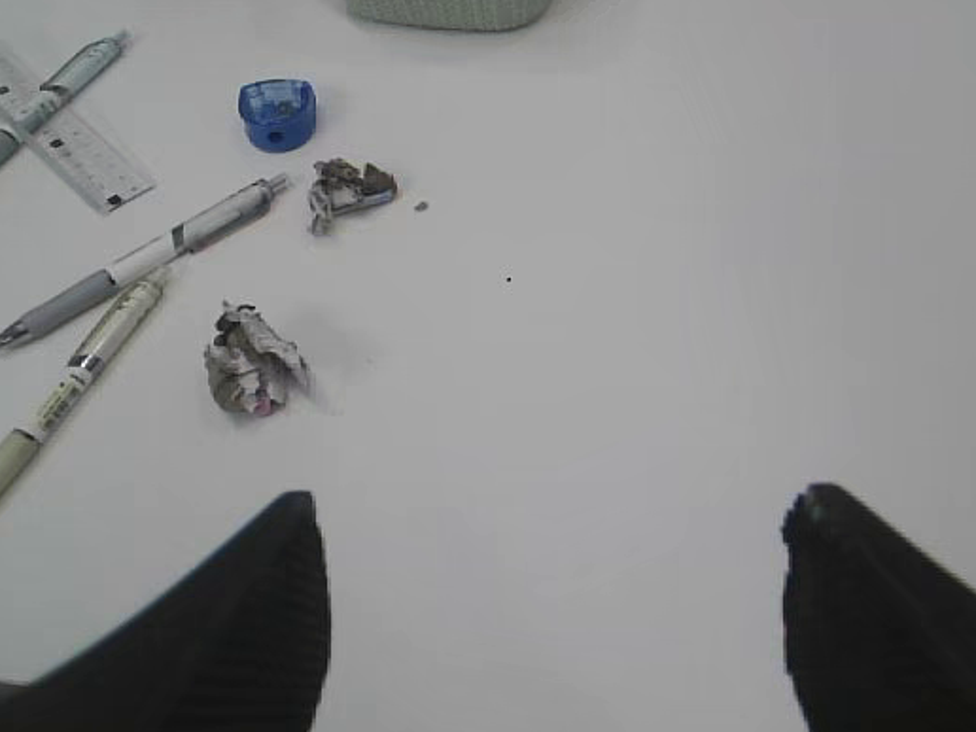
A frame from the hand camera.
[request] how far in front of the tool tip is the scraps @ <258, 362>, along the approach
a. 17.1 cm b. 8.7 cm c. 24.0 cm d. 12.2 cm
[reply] c
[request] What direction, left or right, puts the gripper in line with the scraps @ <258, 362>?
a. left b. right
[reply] a
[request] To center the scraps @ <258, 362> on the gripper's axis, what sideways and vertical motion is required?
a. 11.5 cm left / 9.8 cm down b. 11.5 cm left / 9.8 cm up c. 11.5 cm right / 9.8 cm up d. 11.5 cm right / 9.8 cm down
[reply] a
